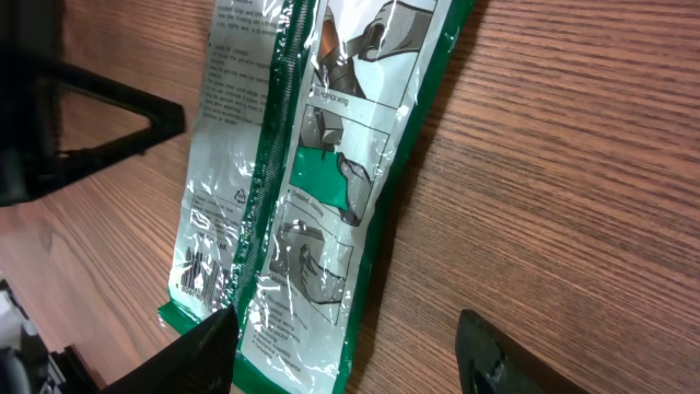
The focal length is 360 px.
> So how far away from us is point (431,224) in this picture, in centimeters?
About 14.2 cm from the camera.
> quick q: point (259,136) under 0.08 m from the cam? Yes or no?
No
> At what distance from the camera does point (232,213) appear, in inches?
The depth is 7.6 in.
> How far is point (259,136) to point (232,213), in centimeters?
About 4.7 cm apart.
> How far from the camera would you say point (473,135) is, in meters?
0.129 m, roughly.
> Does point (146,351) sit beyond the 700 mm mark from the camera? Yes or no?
No
